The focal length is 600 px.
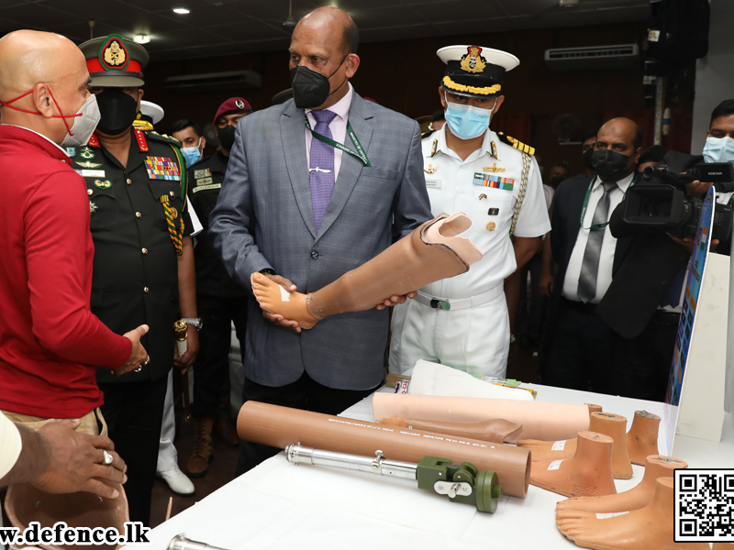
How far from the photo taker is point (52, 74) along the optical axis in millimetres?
1337

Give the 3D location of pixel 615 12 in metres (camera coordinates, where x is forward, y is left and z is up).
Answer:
(6.26, -2.55, 2.70)

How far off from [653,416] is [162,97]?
8.90 metres

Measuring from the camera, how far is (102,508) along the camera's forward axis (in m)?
1.14

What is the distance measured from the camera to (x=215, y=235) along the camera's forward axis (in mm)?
1812

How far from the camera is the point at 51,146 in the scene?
133 centimetres

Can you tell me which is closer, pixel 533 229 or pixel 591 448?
pixel 591 448

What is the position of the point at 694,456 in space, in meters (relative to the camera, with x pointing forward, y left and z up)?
(1.35, -0.73, -0.40)

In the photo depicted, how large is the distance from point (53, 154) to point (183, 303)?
3.14 ft

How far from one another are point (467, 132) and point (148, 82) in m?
7.99

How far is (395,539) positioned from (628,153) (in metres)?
2.38

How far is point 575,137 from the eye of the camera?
683 cm

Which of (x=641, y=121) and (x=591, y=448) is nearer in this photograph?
(x=591, y=448)

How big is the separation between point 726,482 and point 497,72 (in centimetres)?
163

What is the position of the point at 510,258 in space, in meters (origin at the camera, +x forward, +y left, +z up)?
(2.18, -0.52, 0.06)

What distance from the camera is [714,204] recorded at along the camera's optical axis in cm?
157

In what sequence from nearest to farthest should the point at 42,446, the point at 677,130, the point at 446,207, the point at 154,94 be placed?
the point at 42,446 < the point at 446,207 < the point at 677,130 < the point at 154,94

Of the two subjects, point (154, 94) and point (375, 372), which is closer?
point (375, 372)

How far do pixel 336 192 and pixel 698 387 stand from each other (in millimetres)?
1032

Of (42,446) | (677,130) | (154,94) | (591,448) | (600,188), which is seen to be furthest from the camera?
(154,94)

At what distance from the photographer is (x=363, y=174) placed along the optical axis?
1.72 m

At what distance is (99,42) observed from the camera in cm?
196

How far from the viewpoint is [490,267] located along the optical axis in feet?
6.90
